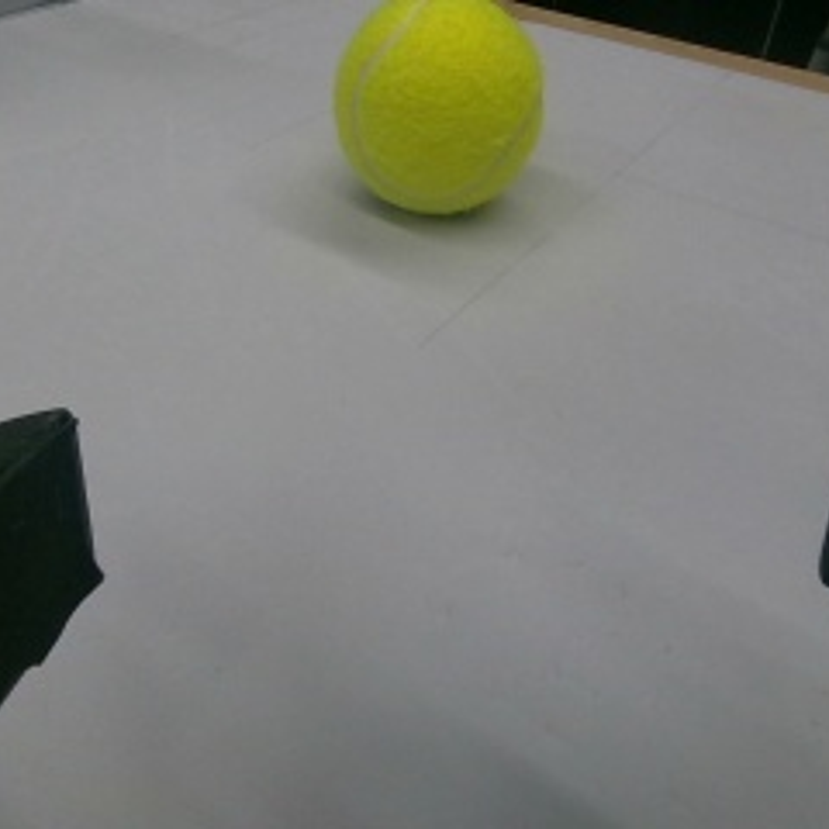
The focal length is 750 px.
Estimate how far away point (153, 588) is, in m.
0.14
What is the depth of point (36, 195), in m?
0.25
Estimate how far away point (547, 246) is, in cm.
24.1
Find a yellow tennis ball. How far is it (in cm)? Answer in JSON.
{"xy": [436, 94], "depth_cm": 20.8}
